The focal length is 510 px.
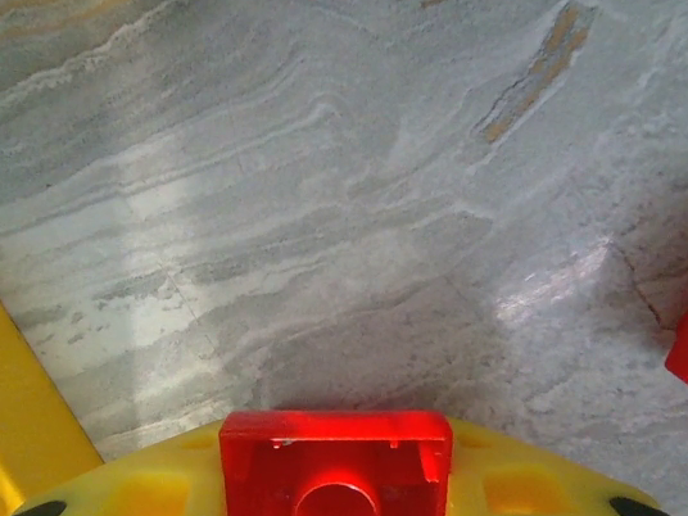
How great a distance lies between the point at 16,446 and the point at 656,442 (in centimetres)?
11.2

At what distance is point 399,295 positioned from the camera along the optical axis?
0.288ft

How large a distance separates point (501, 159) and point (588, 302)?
30 mm

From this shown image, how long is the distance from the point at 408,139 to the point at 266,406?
5.4cm

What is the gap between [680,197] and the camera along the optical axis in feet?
0.275

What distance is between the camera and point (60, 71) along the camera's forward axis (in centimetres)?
7.8

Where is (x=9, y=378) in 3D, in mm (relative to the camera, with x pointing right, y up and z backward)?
(-56, -20, -82)

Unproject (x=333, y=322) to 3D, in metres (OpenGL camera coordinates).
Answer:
(-0.002, -0.011, -0.089)

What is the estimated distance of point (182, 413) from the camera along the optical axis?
3.66 inches

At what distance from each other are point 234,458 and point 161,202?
0.043 metres

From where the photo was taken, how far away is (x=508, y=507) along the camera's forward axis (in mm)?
72

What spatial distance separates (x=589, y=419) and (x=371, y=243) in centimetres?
5.2

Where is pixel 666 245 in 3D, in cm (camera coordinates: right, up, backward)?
(5.4, 0.2, -8.6)

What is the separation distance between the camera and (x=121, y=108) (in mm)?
79

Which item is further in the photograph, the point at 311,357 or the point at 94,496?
the point at 311,357

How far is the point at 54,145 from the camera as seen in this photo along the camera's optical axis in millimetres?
81

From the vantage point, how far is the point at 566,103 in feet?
0.263

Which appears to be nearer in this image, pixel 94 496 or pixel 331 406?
pixel 94 496

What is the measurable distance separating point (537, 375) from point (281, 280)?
0.160ft

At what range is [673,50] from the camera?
0.257 ft
